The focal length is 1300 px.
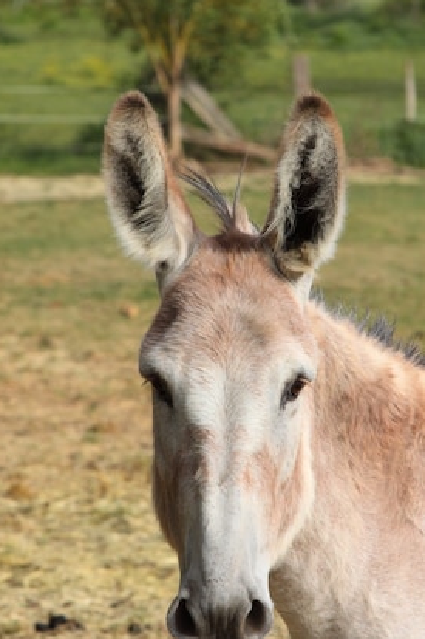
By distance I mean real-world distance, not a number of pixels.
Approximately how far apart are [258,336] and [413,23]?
51726 millimetres

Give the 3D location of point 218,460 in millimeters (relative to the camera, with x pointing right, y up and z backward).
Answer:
(14, -318, -2934)

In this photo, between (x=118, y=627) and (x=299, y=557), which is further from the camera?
(x=118, y=627)

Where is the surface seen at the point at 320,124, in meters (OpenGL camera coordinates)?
(0.26, 0.47, -3.14)

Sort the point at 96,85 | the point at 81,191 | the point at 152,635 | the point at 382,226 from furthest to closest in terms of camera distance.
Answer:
1. the point at 96,85
2. the point at 81,191
3. the point at 382,226
4. the point at 152,635

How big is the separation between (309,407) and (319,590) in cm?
45

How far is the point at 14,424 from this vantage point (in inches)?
343

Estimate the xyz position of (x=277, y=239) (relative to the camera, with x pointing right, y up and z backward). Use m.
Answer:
(0.16, 0.20, -3.23)

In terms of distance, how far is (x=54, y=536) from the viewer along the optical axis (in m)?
6.82

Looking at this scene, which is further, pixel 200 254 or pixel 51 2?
pixel 51 2

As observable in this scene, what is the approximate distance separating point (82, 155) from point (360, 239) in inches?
374

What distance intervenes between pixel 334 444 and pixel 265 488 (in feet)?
1.38

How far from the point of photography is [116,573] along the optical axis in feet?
20.8

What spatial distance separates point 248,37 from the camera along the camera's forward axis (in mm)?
24366

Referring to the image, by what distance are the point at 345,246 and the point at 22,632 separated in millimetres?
10227

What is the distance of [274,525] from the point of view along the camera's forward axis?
3.03m

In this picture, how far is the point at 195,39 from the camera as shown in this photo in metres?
24.1

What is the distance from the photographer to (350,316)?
371cm

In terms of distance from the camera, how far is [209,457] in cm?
293

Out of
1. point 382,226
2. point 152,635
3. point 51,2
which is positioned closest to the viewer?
point 152,635

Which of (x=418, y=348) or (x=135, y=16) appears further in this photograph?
(x=135, y=16)

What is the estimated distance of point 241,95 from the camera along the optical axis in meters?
26.2

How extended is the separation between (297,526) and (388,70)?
38.1 m
